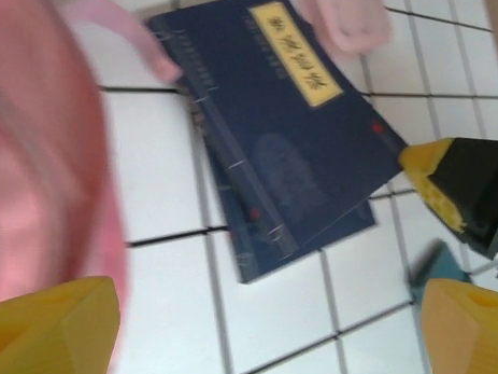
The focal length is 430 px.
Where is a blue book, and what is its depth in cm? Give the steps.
Position in the image: (301, 144)
Edges: (191, 7), (351, 210)
Size in the image = sqrt((351 - 191)^2 + (210 - 7)^2) = 258 px
Actual size: about 18.3 cm
Depth = focal length * actual size / size in the image = 430 * 18.3 / 258 = 30.5 cm
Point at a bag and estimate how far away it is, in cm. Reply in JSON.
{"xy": [26, 94], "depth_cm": 19.5}
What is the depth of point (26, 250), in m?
0.165
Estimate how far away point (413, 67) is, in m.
0.476
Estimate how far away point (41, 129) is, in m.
0.191
